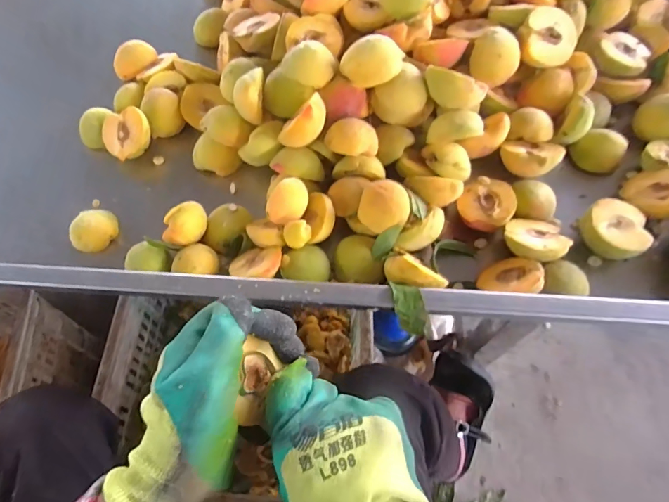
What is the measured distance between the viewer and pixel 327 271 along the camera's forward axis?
1.532 feet

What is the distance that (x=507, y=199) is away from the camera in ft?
1.635

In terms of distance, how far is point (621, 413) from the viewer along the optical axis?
33.40 inches

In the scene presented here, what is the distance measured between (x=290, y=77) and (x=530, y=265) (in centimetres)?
33.5

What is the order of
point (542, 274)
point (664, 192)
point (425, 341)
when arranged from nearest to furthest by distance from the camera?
point (542, 274) → point (664, 192) → point (425, 341)

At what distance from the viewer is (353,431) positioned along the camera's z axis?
0.246 metres

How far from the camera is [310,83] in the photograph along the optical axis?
508 millimetres

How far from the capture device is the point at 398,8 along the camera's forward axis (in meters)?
0.559

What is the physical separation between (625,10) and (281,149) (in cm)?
49.8

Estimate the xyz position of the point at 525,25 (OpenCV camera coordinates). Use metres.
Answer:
(0.226, -0.272, 0.554)

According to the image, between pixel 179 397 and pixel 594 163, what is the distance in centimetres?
54.7

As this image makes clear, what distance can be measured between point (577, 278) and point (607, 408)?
0.536 meters

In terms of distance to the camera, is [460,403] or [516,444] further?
[516,444]

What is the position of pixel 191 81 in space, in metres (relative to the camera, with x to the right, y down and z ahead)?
(-0.202, -0.236, 0.584)

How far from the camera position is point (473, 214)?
1.626 ft

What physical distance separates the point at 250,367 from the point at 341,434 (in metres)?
0.078

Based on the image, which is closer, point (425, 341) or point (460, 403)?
point (460, 403)

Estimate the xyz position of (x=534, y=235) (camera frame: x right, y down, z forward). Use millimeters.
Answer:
(205, -16, 475)

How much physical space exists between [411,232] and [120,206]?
1.189 ft

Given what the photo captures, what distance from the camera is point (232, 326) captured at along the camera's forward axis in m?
0.256

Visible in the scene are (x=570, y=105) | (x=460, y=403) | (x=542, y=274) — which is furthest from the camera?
(x=460, y=403)

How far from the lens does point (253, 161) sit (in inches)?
20.86
